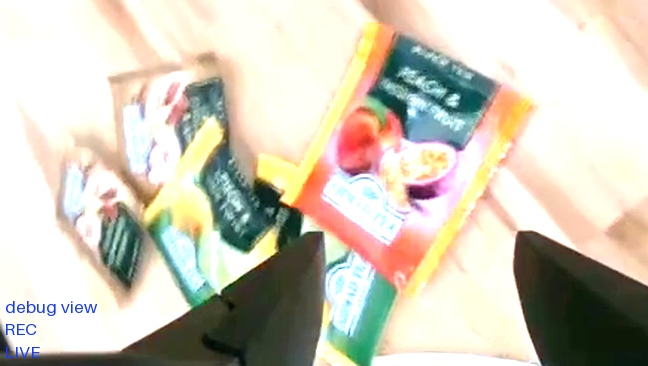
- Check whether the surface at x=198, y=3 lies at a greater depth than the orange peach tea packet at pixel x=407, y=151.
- yes
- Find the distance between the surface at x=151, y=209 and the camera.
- approximately 24.4 centimetres
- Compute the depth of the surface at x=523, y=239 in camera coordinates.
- approximately 9.7 centimetres
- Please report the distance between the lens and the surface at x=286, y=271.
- approximately 8.4 centimetres
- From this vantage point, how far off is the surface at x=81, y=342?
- approximately 29.6 centimetres
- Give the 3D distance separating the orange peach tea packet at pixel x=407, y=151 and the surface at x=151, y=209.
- approximately 13.9 centimetres
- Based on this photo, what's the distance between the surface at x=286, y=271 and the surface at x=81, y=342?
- approximately 26.0 centimetres
